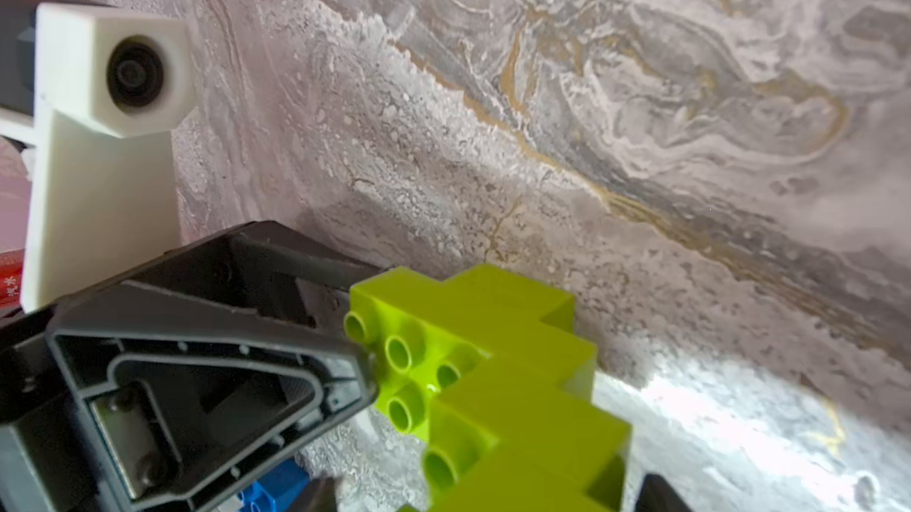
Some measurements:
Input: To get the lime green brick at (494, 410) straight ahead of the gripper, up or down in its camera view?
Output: Up.
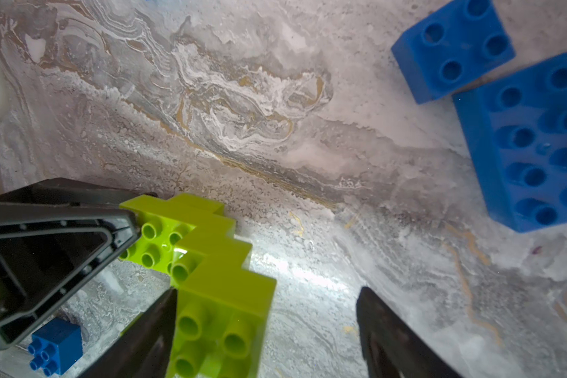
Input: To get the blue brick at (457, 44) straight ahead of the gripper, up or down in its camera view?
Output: Up.
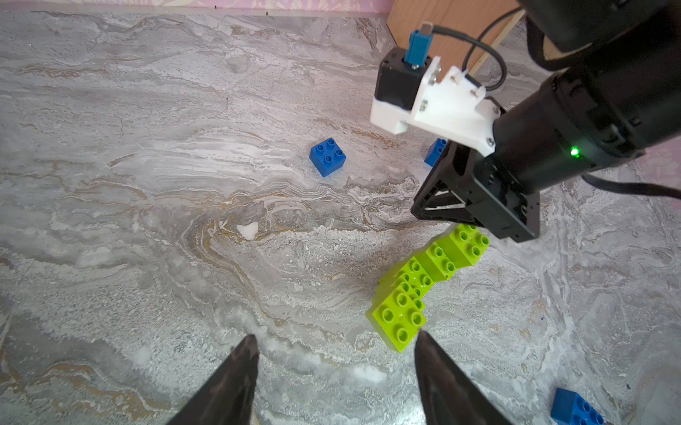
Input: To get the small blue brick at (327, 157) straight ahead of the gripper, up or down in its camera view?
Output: Up.
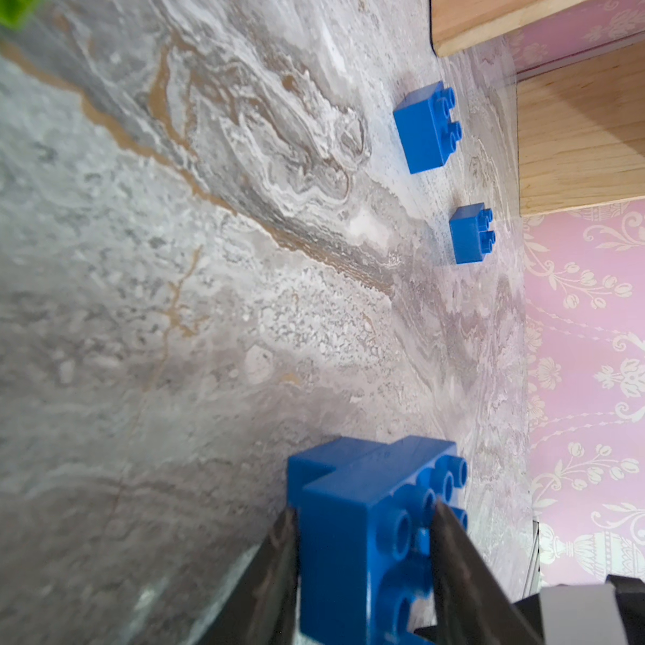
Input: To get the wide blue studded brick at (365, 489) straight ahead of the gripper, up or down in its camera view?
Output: Up.
